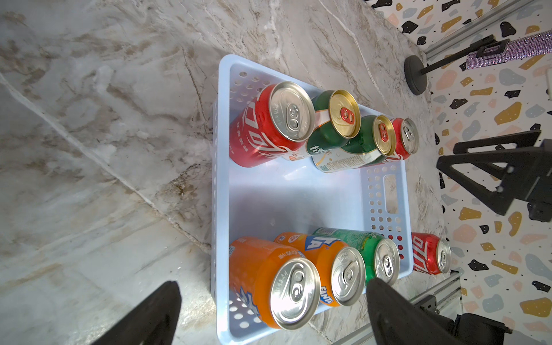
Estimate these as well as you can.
> can u tell if the bright green Sprite can near (378,249) is left or right of gripper
I'm going with right.
> Report the horizontal and vertical correction that brings the gripper in line with the red can near (273,127).
Roughly 0.1 cm right and 5.0 cm up.
> The gripper tips — how far from the orange can near (274,279)?
Close to 6.3 cm.
> How much more forward travel do the fingers need to be level with the red can near (273,127)?
10.9 cm in the pointing direction.
